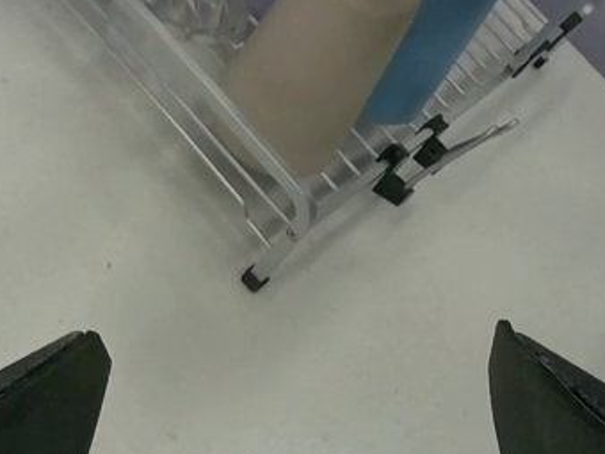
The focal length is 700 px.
Is the spot at (285, 340) less than 30 centimeters out from the lens? no
Give the 3D distance separating the spot at (470, 298) and the spot at (285, 340). Give it in cm. Answer in a sentence. The distance from the spot at (470, 298) to the spot at (285, 340) is 15.8 centimeters.
Please verify whether the lens is less than 20 centimeters from the spot at (351, 333). no
How much distance separates the camera from the spot at (347, 61) in cm? Answer in a sentence. The camera sees the spot at (347, 61) at a depth of 35.5 centimeters.
The spot at (264, 24) to the spot at (347, 61), how far in cm? Answer in a sentence. The spot at (264, 24) and the spot at (347, 61) are 5.2 centimeters apart.
Next, the distance between the spot at (351, 333) and the spot at (137, 410). Give it in cm. Answer in a sentence. Measured point to point, the spot at (351, 333) and the spot at (137, 410) are 14.8 centimeters apart.
